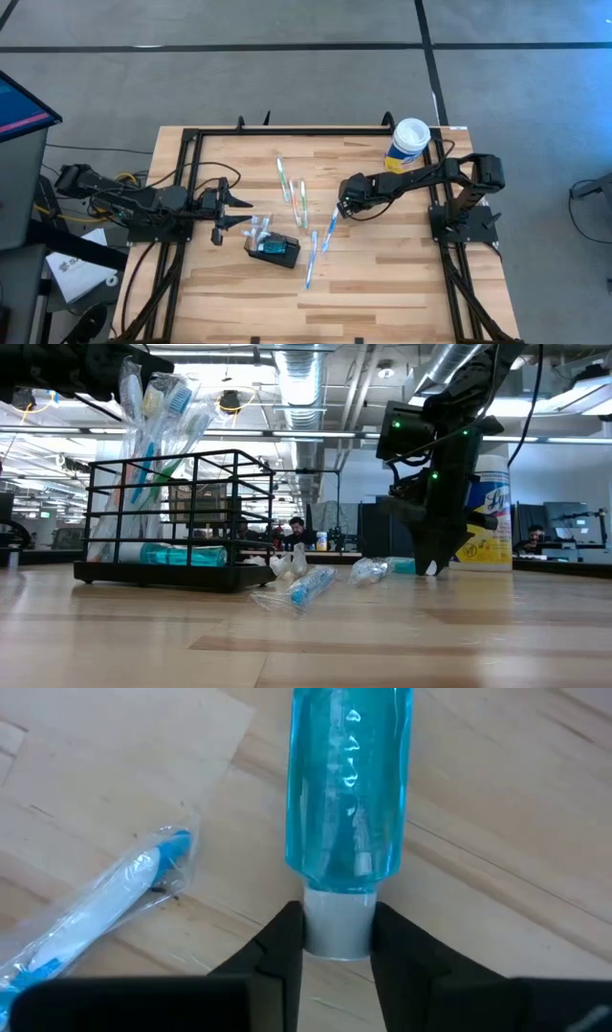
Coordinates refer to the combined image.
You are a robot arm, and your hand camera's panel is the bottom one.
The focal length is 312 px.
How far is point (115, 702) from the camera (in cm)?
10.2
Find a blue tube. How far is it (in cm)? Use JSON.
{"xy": [349, 788], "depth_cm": 8.1}
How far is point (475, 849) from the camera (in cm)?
10.2
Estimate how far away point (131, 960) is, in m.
0.108
